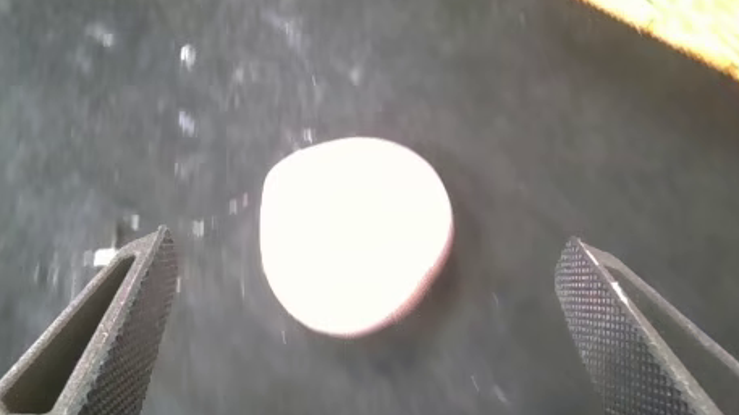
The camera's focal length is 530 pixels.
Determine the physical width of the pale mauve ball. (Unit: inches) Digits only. 2.6
